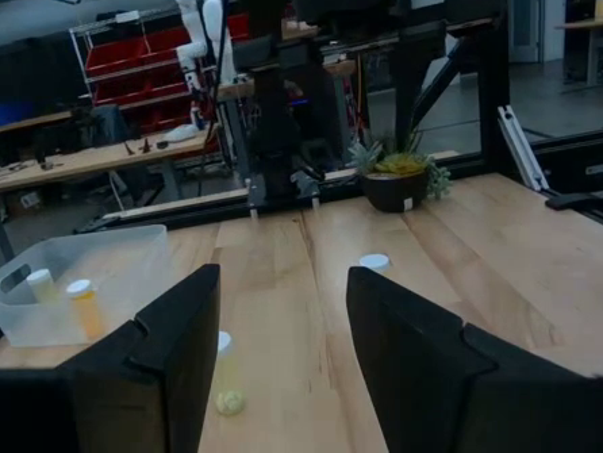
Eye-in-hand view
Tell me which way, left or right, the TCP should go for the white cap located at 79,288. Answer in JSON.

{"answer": "left"}

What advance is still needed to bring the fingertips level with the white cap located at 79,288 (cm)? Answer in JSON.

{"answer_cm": 31}

